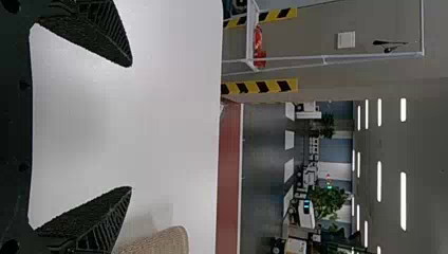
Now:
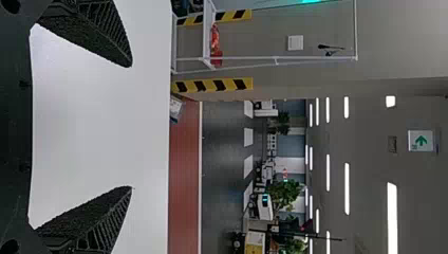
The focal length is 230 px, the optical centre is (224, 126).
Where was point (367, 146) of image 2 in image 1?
[430, 154]
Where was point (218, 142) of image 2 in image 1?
[258, 144]
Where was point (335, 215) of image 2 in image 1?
[388, 229]
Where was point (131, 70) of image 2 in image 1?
[186, 73]
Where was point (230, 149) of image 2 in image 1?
[271, 152]
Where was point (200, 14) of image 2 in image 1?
[243, 15]
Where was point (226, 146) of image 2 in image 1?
[267, 149]
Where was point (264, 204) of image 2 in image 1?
[306, 211]
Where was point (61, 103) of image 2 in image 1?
[122, 109]
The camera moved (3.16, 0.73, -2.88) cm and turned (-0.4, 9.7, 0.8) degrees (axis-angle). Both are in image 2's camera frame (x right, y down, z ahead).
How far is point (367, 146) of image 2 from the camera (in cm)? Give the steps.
Match in image 1: (430, 154)
Lens distortion: small
Without the rotation = (430, 154) rotated by (0.4, -9.7, -0.8) degrees = (369, 147)
Disparity in x = 369 − 367 = 2 px, too small to triangulate
Depth ≈ 452.1 cm
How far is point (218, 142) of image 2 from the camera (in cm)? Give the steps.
Match in image 1: (258, 144)
Lens distortion: small
Without the rotation = (258, 144) rotated by (0.4, -9.7, -0.8) degrees = (219, 142)
Disparity in x = 219 − 218 = 1 px, too small to triangulate
Depth ≈ 406.1 cm
